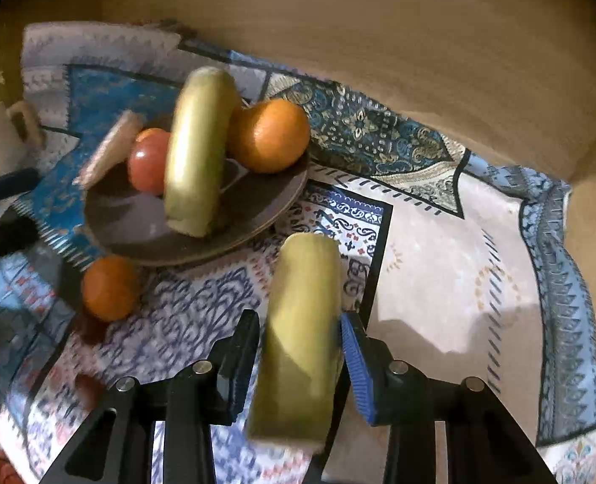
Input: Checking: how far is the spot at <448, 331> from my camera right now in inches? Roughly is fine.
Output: roughly 6 inches
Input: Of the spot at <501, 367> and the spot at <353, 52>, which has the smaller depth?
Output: the spot at <501, 367>
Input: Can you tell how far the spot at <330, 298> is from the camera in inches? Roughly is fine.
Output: roughly 5 inches
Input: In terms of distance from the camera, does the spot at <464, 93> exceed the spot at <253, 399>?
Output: yes
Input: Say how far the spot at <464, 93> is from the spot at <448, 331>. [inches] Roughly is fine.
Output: roughly 9 inches
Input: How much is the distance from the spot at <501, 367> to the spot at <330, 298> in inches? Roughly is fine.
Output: roughly 5 inches
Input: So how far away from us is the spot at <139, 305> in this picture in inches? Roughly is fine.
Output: roughly 5 inches
